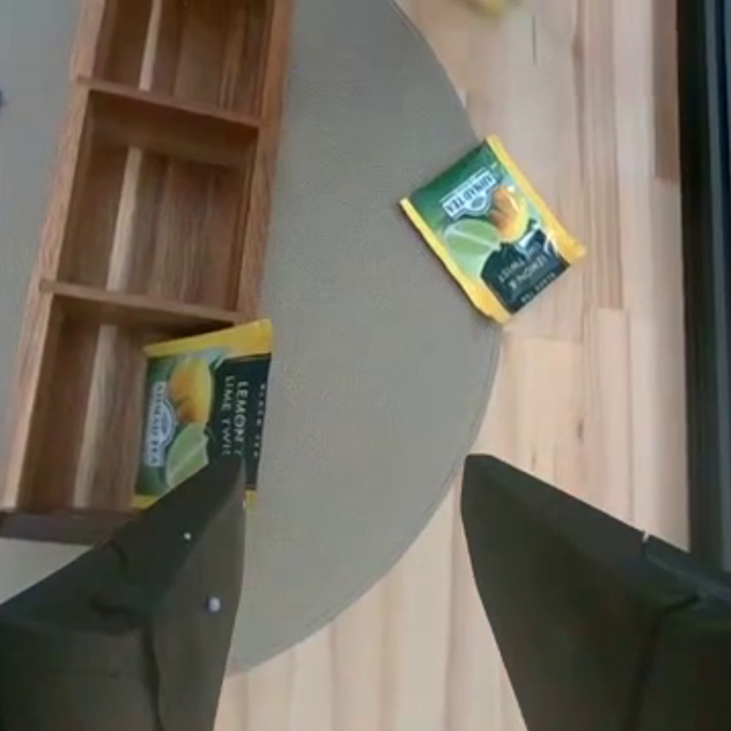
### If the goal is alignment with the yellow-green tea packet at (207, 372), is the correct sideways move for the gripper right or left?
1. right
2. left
2

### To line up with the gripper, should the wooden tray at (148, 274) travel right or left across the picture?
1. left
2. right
2

